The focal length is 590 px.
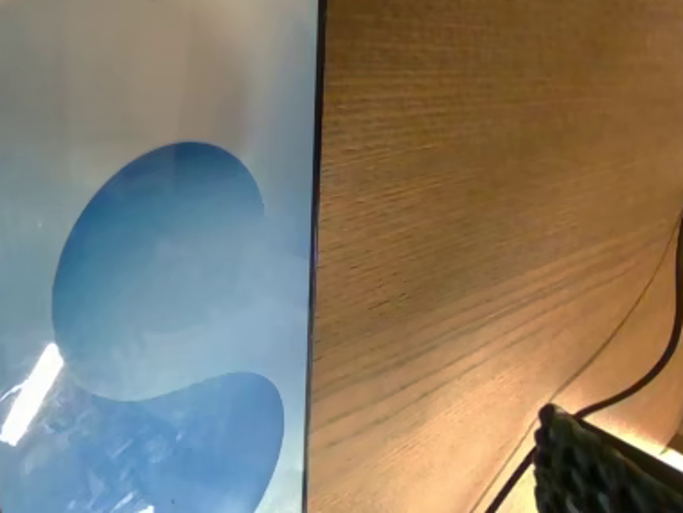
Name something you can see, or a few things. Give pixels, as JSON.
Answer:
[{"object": "cable", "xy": [680, 305]}]

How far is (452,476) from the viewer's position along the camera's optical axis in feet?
0.87

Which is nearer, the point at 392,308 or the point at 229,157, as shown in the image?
the point at 229,157

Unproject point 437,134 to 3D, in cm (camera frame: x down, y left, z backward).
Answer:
(-3.3, -2.5, -16.0)

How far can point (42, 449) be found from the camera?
0.298ft

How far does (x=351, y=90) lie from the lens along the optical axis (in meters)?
0.13

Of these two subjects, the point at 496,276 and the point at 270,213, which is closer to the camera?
the point at 270,213

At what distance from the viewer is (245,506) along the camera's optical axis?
0.14 metres

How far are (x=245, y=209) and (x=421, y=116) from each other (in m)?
0.06

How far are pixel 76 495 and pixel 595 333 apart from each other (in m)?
0.32

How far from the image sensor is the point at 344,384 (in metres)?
0.17

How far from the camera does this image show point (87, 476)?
9.9cm

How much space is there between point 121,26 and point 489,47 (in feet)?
0.37

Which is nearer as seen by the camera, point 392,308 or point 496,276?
point 392,308

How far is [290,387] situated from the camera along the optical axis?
0.14 metres

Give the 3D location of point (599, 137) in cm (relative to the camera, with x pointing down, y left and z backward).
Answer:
(-4.8, -10.2, -24.6)

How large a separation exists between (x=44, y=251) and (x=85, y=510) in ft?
0.17

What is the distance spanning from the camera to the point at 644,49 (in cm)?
24.6
